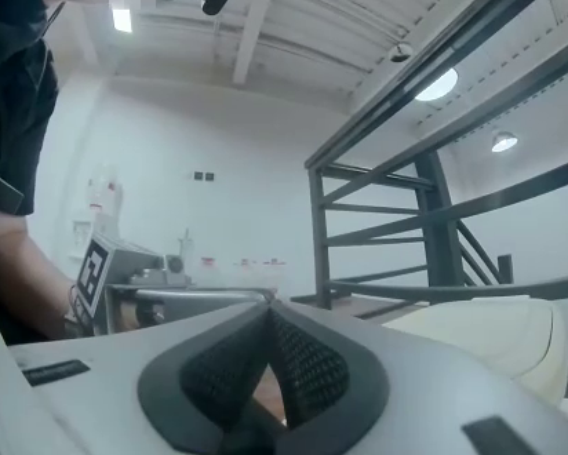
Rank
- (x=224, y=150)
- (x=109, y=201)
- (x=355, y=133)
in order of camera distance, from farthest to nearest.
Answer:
1. (x=224, y=150)
2. (x=109, y=201)
3. (x=355, y=133)

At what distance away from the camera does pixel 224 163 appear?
247.8 cm

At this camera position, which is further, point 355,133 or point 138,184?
point 138,184

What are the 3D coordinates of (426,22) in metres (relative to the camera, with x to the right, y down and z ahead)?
(2.033, -2.663, 1.703)

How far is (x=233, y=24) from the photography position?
1955mm

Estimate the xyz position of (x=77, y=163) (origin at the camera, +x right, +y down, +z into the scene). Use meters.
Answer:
(-2.428, -0.661, 1.728)

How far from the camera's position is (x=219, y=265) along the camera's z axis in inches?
88.56

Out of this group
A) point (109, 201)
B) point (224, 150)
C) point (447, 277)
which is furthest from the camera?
point (224, 150)

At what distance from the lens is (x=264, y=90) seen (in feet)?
9.287

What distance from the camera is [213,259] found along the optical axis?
2243 millimetres

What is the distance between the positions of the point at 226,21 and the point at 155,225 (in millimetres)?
2826

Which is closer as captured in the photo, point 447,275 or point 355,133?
point 355,133

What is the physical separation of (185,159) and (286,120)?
158.7 cm

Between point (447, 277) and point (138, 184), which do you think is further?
point (138, 184)

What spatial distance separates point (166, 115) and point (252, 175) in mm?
1471

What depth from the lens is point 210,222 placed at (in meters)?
2.317

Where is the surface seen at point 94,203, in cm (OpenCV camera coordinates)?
(-192.3, -17.7, 164.9)

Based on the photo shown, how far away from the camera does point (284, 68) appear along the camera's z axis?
2760mm

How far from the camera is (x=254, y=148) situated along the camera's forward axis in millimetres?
2639

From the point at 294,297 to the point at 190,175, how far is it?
1.905m

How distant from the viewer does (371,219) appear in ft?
9.753

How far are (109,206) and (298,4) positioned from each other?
3.342 m

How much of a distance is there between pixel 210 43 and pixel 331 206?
2.988 m
